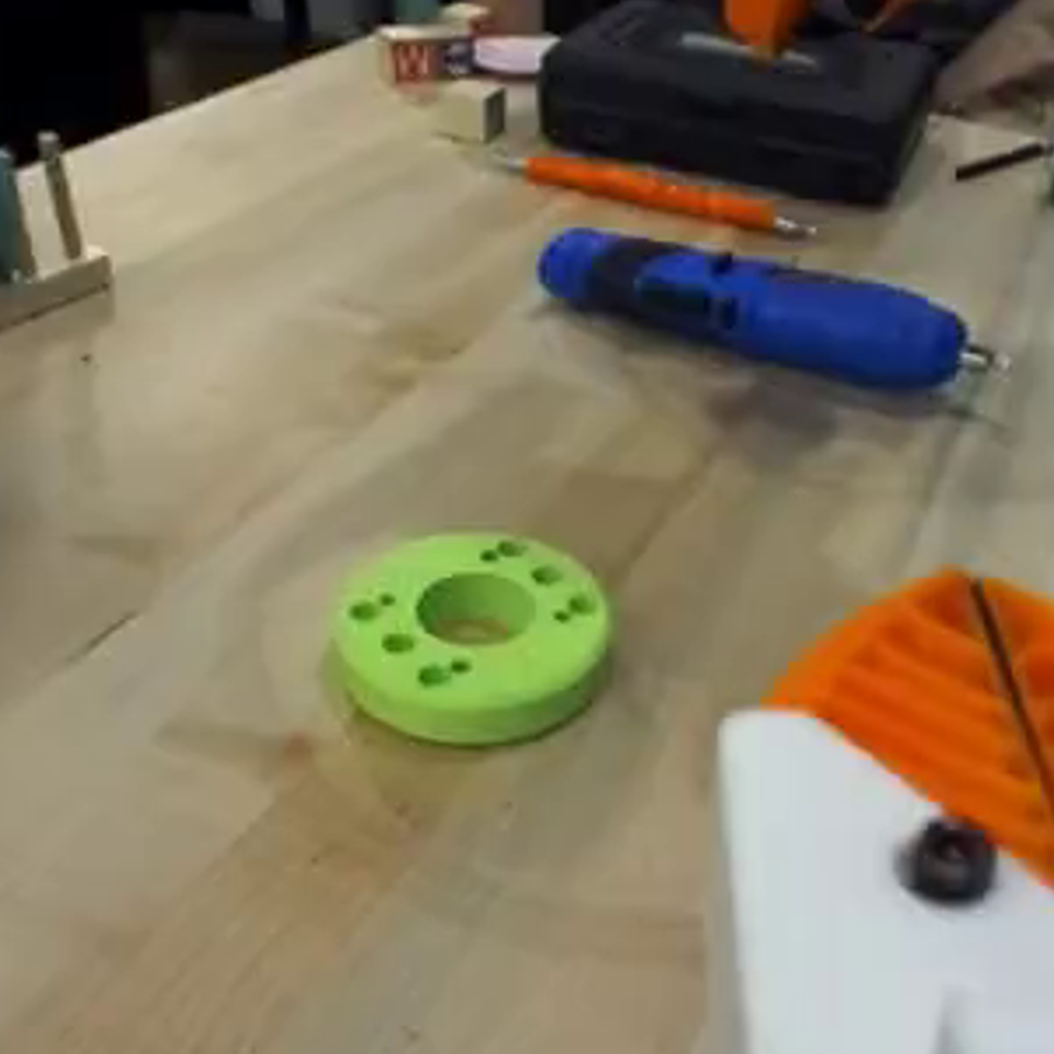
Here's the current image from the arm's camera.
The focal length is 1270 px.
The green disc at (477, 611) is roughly 0.09 metres across.
